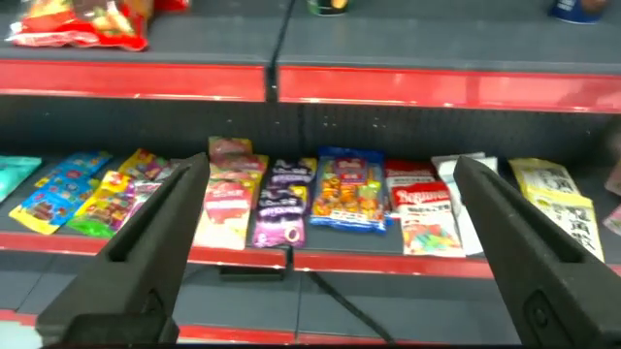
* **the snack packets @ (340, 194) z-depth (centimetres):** 71.5
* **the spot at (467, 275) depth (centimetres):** 66.3
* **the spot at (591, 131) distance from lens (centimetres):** 75.1
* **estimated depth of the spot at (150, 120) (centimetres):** 80.6
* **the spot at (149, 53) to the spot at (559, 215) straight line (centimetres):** 83.1
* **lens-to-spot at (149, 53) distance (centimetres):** 38.3
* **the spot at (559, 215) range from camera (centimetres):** 68.8
